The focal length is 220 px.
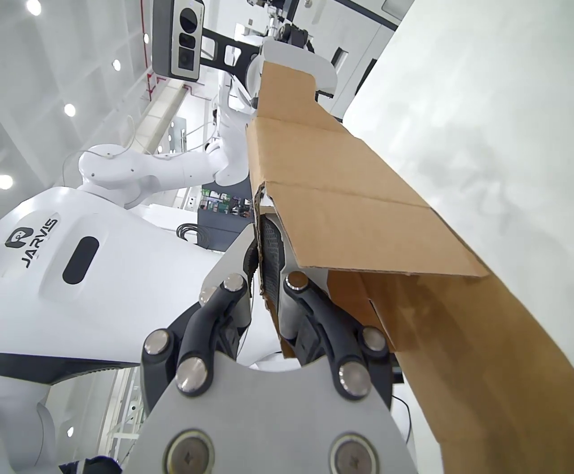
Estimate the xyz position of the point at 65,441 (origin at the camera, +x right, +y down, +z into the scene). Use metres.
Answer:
(-3.637, 3.562, 3.234)

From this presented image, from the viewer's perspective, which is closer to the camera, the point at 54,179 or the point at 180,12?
the point at 180,12

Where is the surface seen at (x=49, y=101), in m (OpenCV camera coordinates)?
(-3.921, -2.281, 3.361)

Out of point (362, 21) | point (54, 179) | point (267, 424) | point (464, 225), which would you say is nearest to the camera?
point (267, 424)

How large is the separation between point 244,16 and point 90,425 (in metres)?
8.683

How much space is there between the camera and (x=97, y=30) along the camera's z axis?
3.735 meters

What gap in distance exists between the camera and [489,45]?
239 mm

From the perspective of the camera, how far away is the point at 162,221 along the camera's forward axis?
14.661 feet

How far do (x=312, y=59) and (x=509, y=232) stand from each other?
250 millimetres

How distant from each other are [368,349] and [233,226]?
496.9cm

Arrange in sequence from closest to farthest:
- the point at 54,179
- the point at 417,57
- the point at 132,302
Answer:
the point at 132,302, the point at 417,57, the point at 54,179

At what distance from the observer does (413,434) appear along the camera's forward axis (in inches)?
23.67

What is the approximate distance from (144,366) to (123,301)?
302mm

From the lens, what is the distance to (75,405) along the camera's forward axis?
139.91 inches

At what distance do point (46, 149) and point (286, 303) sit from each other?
222.50 inches

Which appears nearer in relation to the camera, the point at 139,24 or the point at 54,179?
the point at 54,179

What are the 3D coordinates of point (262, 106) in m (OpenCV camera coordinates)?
(-0.010, -0.083, 0.139)

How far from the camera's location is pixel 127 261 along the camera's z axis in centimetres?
32.1

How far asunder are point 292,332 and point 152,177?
52.5 cm

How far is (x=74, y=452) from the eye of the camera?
3.273m

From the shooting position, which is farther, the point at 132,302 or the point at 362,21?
the point at 362,21

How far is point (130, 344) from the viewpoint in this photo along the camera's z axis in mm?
300

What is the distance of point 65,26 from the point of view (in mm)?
3126
